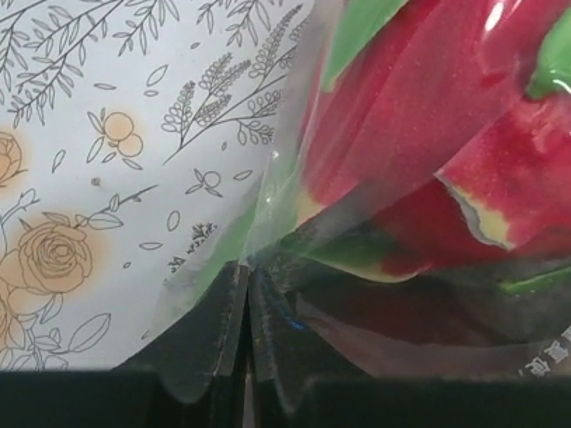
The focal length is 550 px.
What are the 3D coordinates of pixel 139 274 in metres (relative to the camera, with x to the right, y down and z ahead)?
(-0.052, 0.022, 0.195)

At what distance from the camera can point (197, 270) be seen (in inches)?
7.70

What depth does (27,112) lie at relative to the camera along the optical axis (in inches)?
7.22

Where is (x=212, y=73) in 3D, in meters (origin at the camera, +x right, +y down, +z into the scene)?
(-0.025, -0.047, 0.184)

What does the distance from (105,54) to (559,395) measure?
17.8cm

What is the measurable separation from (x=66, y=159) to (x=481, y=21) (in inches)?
5.44

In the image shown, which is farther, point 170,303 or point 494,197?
point 170,303

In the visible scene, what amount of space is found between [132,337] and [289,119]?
9.7cm

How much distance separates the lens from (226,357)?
0.279ft

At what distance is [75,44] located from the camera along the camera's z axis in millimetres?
180

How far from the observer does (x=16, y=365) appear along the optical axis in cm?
19.8

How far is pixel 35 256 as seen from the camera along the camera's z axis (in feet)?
0.629

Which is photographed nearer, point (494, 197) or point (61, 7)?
point (494, 197)

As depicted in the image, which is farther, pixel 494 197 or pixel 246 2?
pixel 246 2

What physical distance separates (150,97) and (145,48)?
1.6cm

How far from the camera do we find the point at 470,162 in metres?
0.124

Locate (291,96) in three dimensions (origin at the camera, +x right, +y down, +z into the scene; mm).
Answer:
(2, -40, 186)

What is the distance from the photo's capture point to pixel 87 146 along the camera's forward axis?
0.186 metres

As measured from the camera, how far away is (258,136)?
0.620 feet

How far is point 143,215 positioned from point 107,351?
5.3 centimetres

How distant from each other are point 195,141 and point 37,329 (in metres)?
0.091
